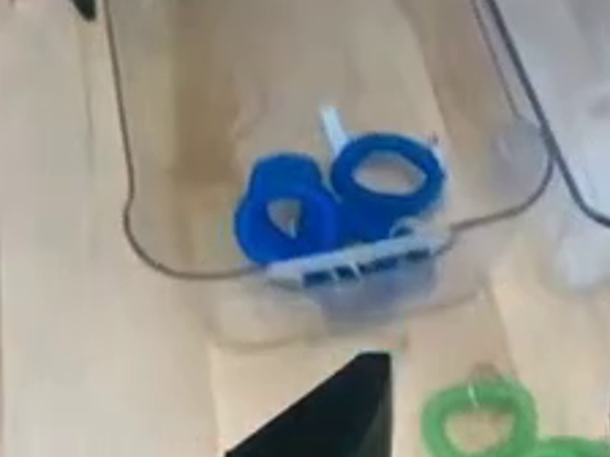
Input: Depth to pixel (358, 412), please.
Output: 83 mm.
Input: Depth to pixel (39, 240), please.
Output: 458 mm.
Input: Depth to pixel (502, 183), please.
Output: 460 mm.
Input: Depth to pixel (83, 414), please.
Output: 415 mm.
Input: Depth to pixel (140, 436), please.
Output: 409 mm.
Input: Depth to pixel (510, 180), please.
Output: 460 mm.
